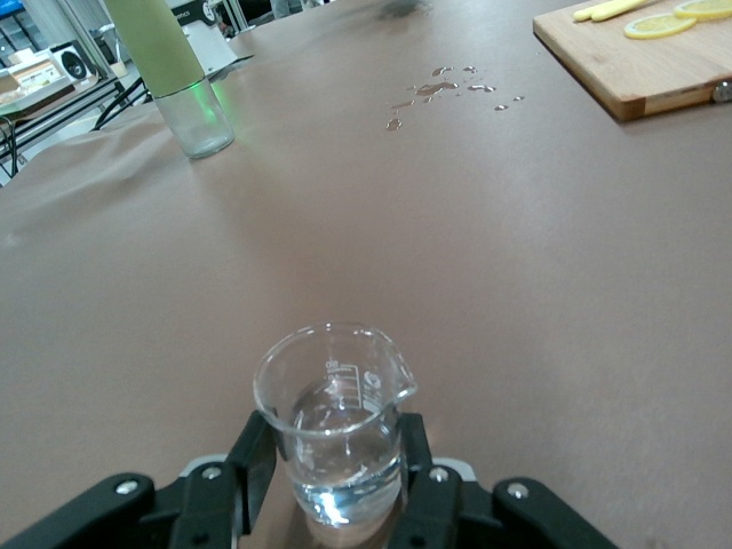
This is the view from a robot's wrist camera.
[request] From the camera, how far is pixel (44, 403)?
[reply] 0.272 metres
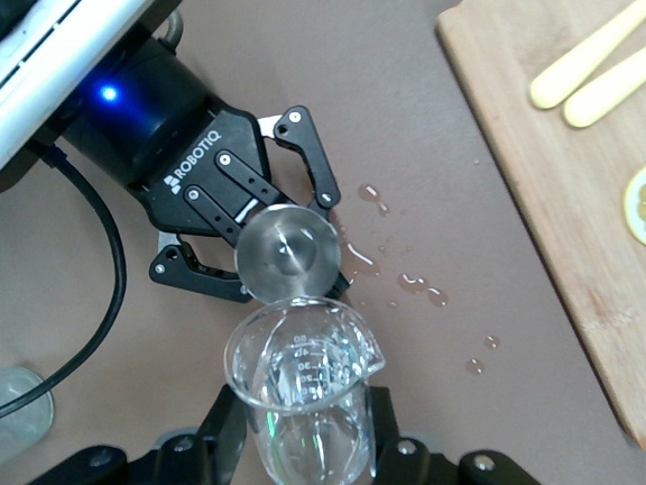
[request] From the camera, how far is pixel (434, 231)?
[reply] 0.314 metres
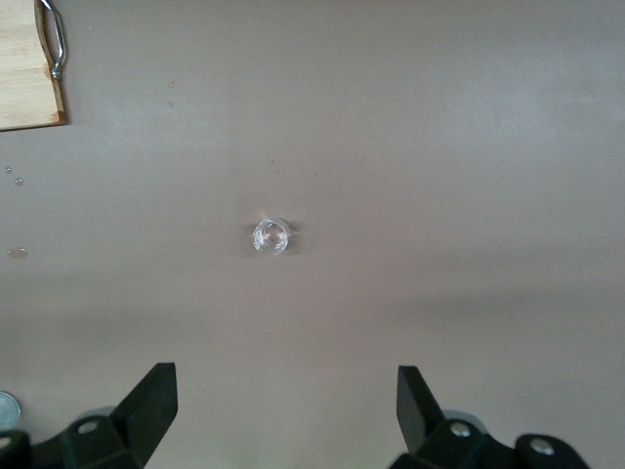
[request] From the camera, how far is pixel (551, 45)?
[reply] 0.521 metres
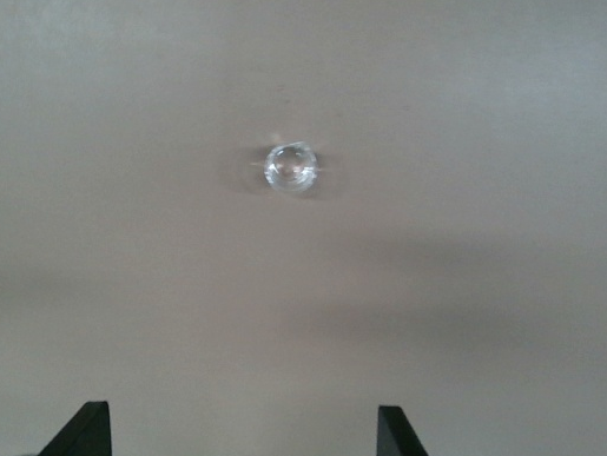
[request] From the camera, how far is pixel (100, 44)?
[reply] 0.449 metres
